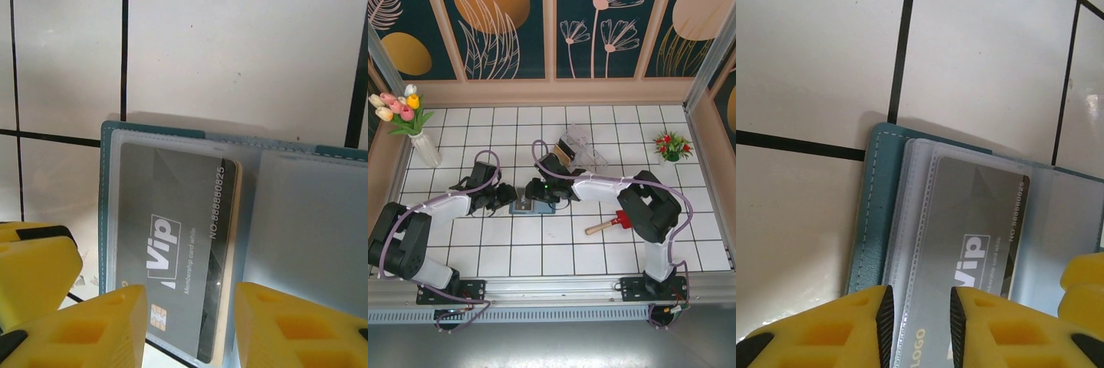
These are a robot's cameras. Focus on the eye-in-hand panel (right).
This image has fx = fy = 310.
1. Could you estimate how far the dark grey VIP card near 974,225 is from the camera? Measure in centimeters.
12.6 cm
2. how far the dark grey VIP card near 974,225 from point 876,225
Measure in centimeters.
4.1 cm
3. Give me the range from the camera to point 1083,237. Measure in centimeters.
17.5 cm
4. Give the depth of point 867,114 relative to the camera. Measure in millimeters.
109 mm
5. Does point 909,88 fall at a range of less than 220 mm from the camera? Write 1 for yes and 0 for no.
1
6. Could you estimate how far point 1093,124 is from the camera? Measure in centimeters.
18.4 cm
